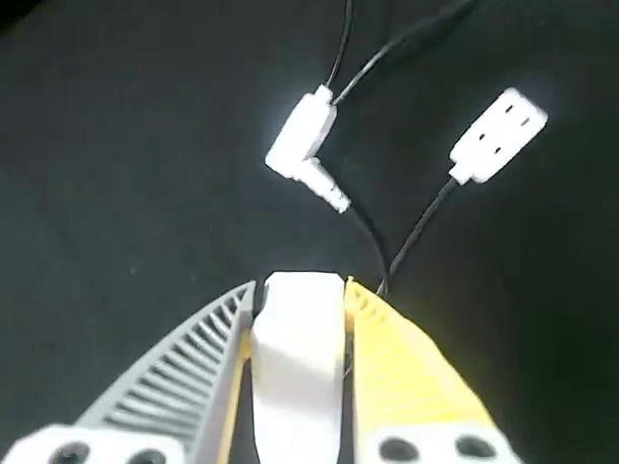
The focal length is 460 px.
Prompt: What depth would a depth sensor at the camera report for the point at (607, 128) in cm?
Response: 27.8

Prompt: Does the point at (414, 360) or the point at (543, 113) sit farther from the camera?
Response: point at (543, 113)

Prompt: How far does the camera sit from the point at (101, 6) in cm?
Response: 33.3

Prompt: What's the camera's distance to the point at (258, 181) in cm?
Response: 30.9

